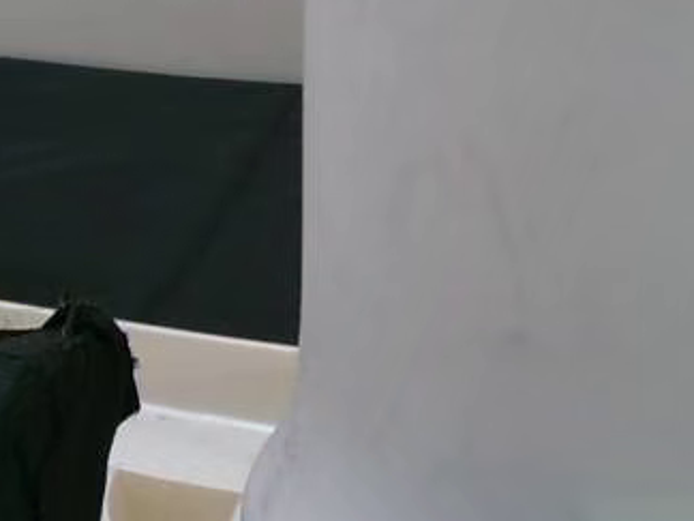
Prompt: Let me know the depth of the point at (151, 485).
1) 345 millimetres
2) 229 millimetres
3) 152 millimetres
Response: 2) 229 millimetres

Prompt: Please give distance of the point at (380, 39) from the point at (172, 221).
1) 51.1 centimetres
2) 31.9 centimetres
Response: 2) 31.9 centimetres

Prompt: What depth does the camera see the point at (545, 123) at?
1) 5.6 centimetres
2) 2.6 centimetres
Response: 1) 5.6 centimetres

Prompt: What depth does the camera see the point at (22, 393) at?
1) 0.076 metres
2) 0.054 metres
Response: 1) 0.076 metres

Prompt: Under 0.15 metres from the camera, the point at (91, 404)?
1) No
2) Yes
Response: 2) Yes

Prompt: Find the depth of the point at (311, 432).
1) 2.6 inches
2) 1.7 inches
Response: 1) 2.6 inches

